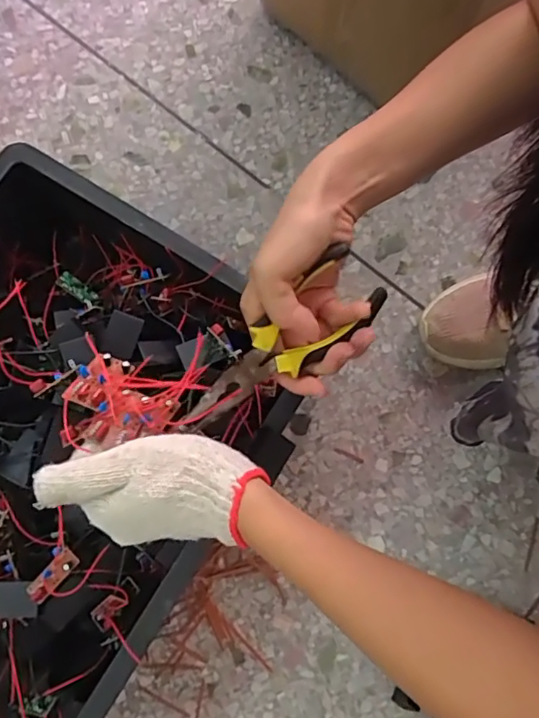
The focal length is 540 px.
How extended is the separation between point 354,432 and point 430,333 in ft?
0.467

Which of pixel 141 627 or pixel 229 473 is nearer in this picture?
pixel 229 473

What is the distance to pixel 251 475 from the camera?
33.2cm

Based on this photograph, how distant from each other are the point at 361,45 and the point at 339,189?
372mm

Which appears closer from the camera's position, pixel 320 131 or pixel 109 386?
pixel 109 386

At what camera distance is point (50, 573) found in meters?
0.431

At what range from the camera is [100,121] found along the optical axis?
70.2 cm

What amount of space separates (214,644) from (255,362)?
380 millimetres

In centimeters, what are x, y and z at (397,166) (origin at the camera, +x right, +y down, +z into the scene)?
(8.8, -13.2, 37.2)

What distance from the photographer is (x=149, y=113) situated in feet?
2.313

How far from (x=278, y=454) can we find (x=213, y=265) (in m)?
0.175

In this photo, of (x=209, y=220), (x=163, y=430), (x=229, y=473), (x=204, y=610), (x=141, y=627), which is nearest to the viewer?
(x=229, y=473)

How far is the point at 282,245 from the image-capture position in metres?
0.336

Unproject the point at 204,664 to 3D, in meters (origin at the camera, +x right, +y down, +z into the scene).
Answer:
(-0.070, 0.328, 0.580)

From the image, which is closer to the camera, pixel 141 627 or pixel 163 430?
pixel 163 430

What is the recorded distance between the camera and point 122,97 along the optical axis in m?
0.708

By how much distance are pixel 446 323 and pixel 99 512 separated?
431 millimetres

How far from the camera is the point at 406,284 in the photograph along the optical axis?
66.1 cm

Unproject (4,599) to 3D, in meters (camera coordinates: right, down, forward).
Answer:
(-0.227, 0.207, 0.465)

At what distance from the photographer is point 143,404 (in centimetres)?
37.1

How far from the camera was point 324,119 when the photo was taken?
70.5cm

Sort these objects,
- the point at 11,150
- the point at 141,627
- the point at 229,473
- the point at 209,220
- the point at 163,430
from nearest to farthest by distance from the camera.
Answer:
the point at 229,473
the point at 163,430
the point at 141,627
the point at 11,150
the point at 209,220

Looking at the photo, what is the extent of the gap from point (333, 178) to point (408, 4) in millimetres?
297
